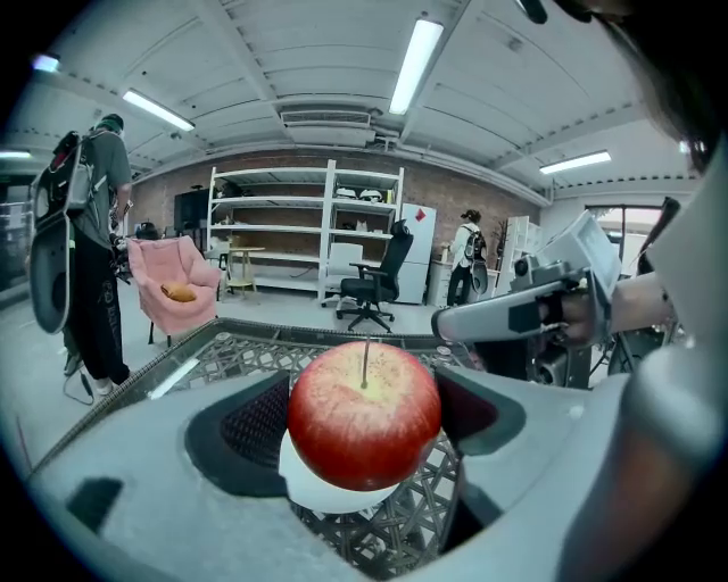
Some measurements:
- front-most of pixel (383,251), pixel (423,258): pixel (423,258)
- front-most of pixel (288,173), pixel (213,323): pixel (213,323)
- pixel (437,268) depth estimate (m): 2.81
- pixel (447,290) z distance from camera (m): 2.77
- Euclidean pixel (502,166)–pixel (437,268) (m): 2.51
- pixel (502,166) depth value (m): 2.37
